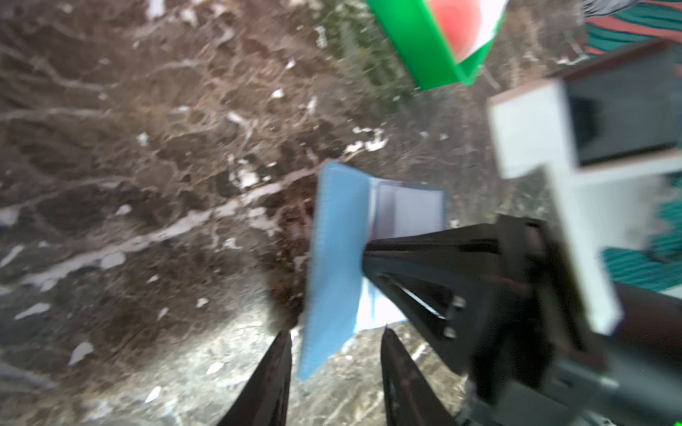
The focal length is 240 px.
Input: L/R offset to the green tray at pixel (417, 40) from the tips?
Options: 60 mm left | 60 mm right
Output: 60 mm right
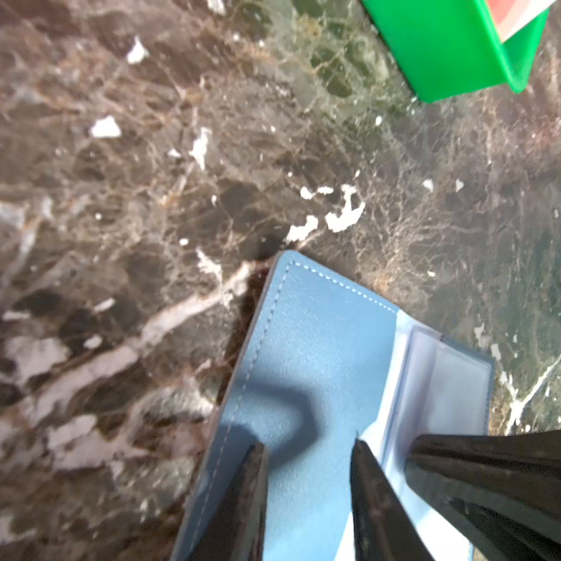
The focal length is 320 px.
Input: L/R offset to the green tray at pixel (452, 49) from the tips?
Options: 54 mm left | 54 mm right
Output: 54 mm right
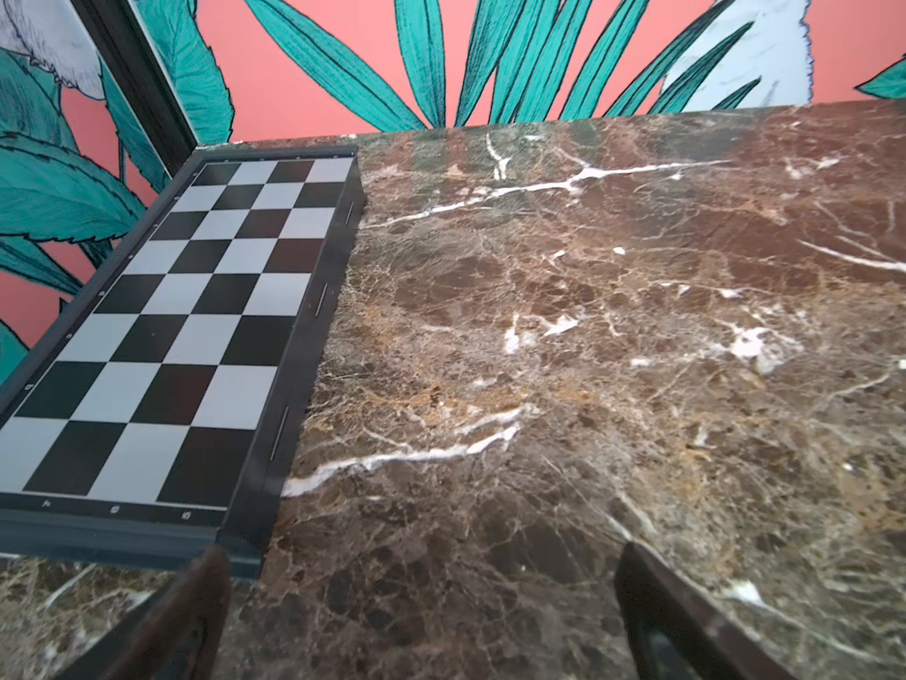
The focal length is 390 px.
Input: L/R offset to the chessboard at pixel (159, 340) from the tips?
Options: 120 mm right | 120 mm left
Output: 120 mm left
